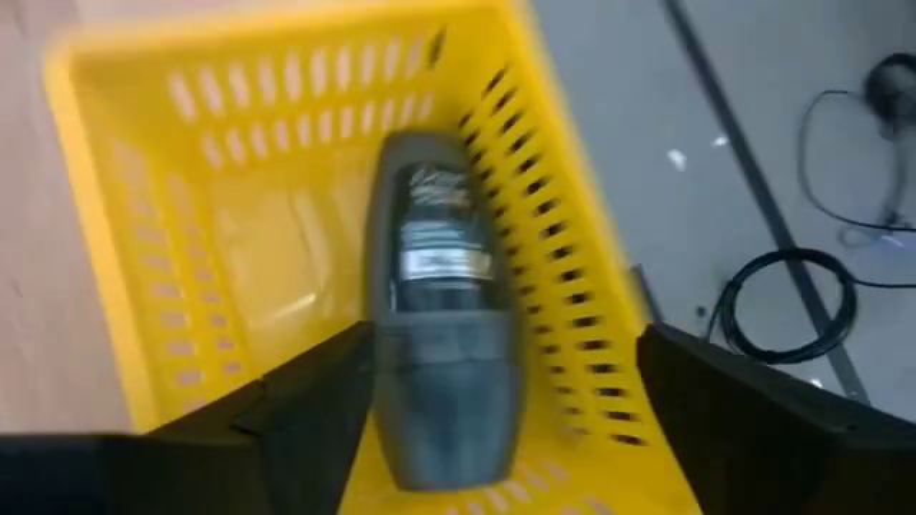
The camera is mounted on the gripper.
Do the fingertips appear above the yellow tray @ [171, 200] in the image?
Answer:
no
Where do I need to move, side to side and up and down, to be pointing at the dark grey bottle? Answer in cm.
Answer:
left: 1.7 centimeters, up: 0.8 centimeters
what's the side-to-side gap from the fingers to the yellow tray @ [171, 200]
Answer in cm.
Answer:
left: 8.5 centimeters
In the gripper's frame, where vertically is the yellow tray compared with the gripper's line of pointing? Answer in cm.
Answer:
up: 2.8 centimeters
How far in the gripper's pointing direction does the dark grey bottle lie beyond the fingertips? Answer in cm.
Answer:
1.4 centimeters
